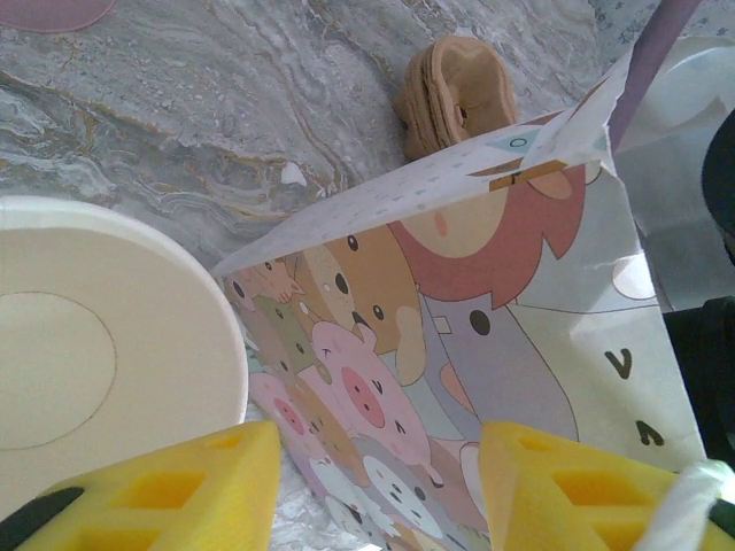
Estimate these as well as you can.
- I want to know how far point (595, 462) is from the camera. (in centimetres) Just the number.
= 7.1
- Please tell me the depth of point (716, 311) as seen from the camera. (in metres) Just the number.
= 0.144
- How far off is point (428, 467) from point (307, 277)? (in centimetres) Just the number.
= 9.0
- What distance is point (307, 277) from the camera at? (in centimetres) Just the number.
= 17.4
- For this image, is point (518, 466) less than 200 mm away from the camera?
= Yes
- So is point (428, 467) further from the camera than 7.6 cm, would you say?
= Yes
